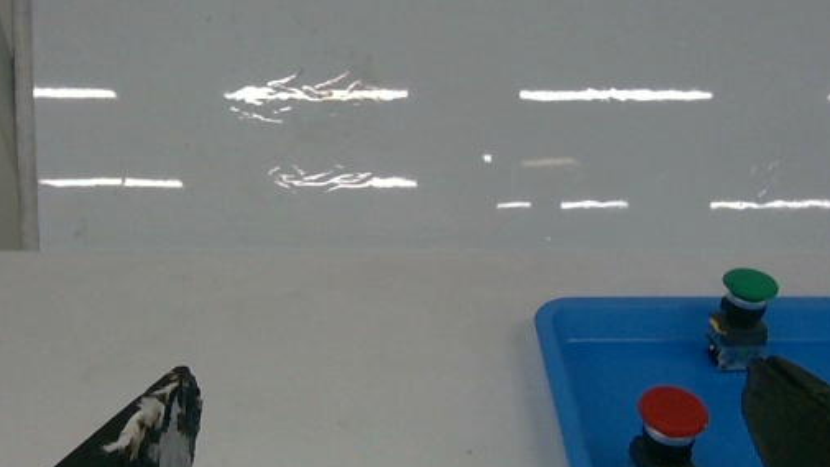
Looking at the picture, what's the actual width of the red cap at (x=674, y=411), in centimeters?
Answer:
3.8 centimeters
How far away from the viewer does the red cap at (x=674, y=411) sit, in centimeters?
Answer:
37.4 centimeters
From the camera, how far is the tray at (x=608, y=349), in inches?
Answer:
21.2 inches
